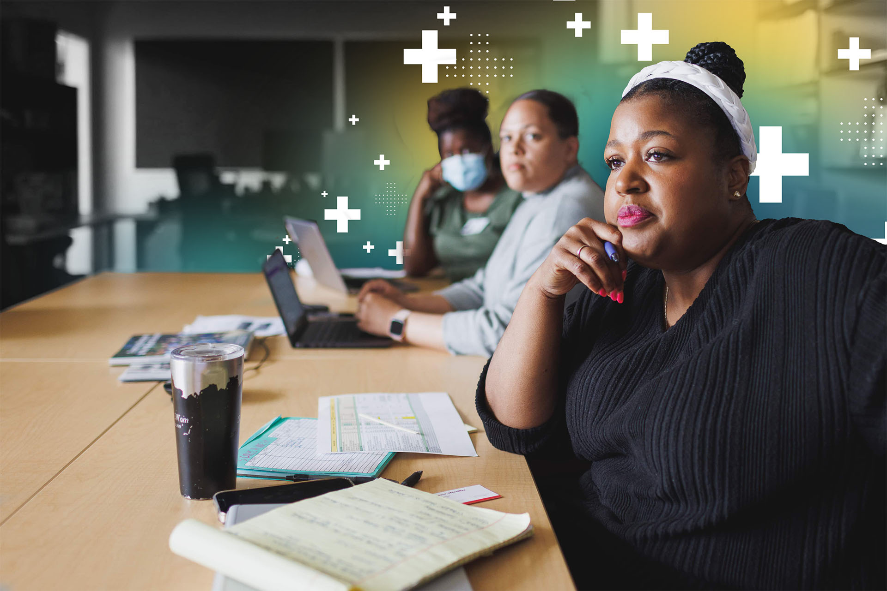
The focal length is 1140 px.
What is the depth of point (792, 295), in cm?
123.5
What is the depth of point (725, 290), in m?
1.314
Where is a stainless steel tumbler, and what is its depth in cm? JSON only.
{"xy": [207, 415], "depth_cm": 124.3}
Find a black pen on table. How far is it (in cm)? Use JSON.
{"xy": [361, 479], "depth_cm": 131.2}
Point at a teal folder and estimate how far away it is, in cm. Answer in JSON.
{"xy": [300, 454], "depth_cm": 139.4}
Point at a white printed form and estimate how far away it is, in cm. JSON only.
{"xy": [392, 411], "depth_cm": 156.4}
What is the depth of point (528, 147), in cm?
234.5
